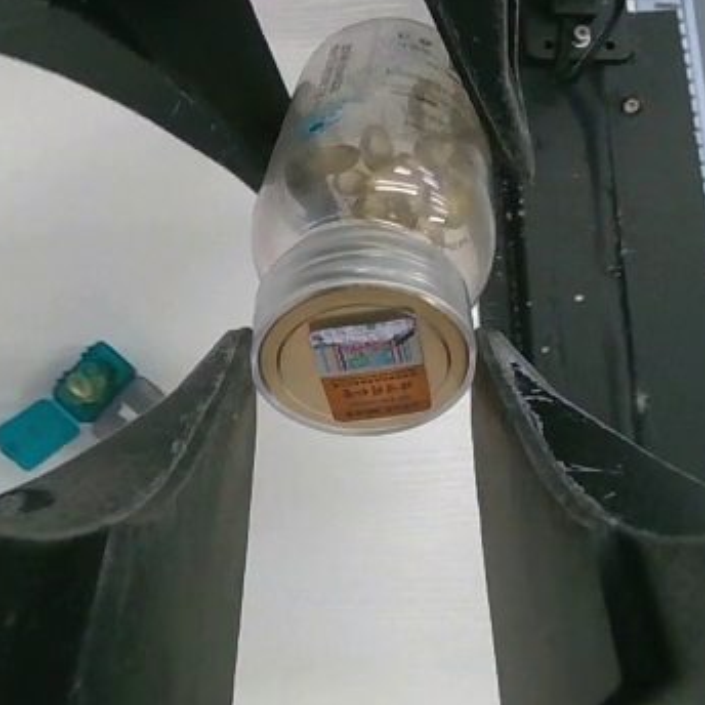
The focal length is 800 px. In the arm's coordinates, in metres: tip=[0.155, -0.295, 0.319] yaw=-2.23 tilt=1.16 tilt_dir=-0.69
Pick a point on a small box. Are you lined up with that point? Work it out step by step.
Small box: at (91, 380)
Where the gripper would land if lowered vertically: (372, 349)
Error right in the picture ≈ -0.136 m
Error up in the picture ≈ 0.030 m (measured in the arm's xy plane; from this camera angle, the point appears below the landing spot)
Picture right, in the arm's axes = (cos(yaw), sin(yaw)) = (cos(-2.23), sin(-2.23)) = (-0.612, -0.790)
Picture up, in the arm's axes = (-sin(yaw), cos(yaw)) = (0.790, -0.612)
Move = error right · picture right + error up · picture up = -0.136 · (-0.612, -0.790) + 0.030 · (0.790, -0.612) = (0.107, 0.089) m
Goal = tip + move = (0.155, -0.295) + (0.107, 0.089) = (0.262, -0.206) m
Distance to move = √(0.107² + 0.089²) = 0.139 m
Lined up (within 0.02 m)? 0.139 ≥ 0.02, so no
